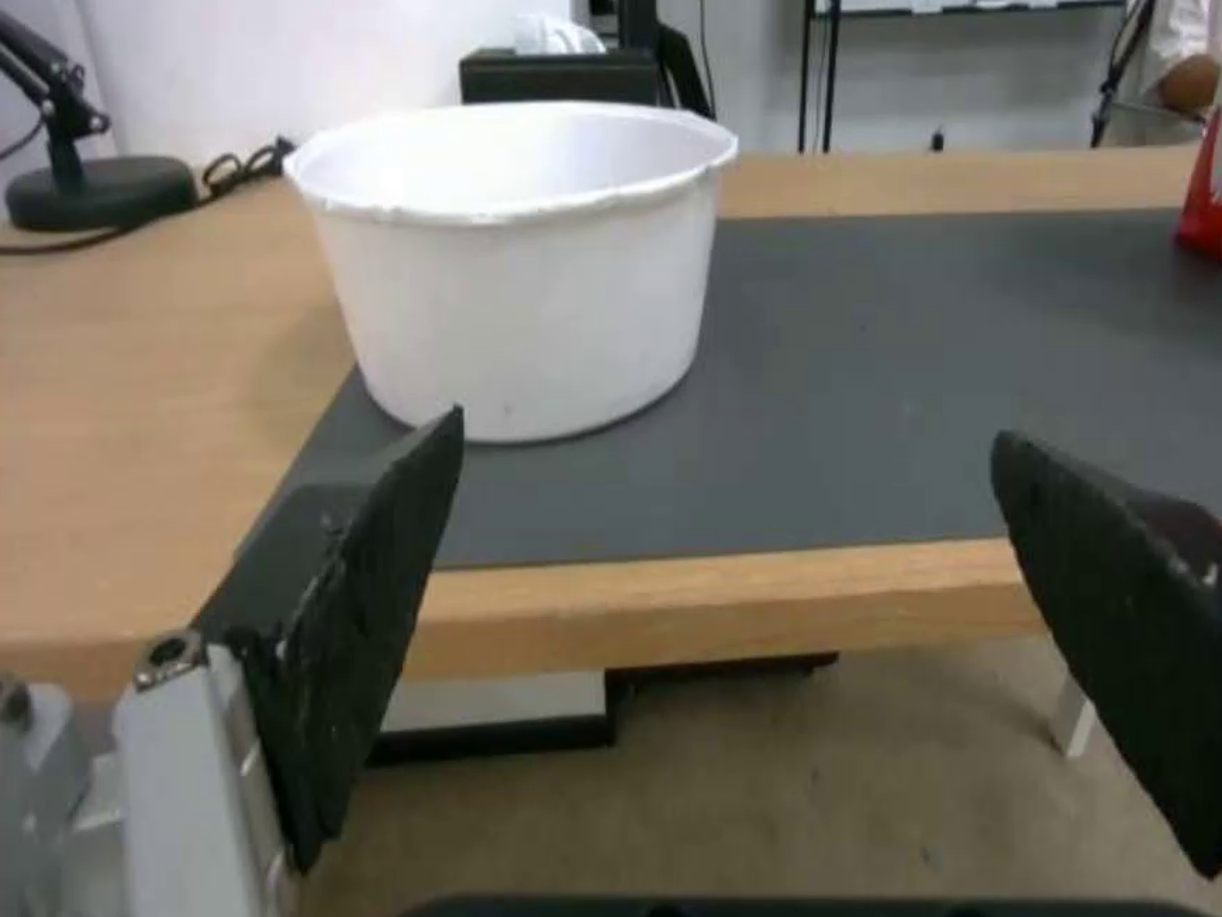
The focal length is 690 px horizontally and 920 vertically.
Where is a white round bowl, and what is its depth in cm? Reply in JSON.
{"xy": [511, 259], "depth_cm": 29.0}
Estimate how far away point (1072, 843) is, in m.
1.112
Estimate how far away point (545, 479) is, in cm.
32.3
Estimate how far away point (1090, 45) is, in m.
3.105
